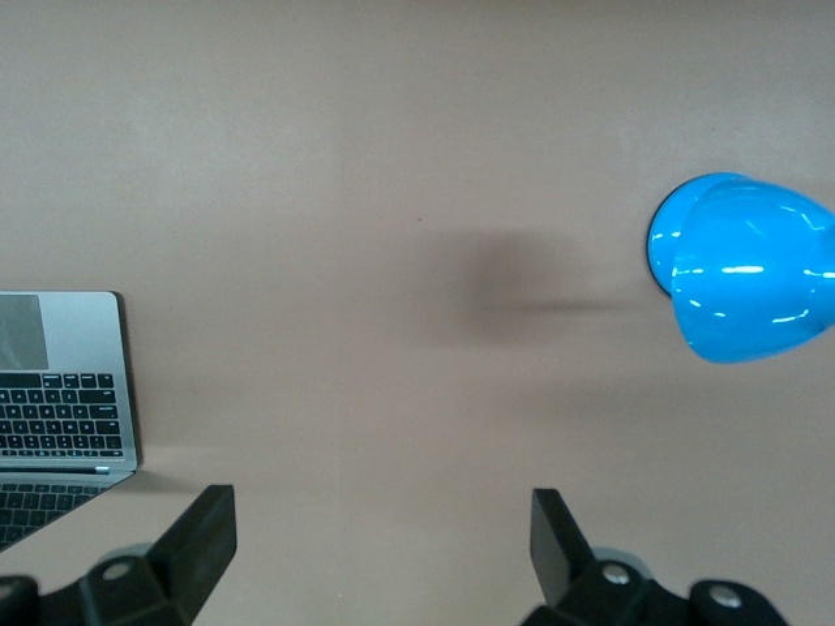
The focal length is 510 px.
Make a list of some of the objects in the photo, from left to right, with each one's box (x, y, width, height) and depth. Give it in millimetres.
- silver laptop: [0, 291, 140, 259]; 570 mm
- blue desk lamp: [647, 172, 188, 192]; 291 mm

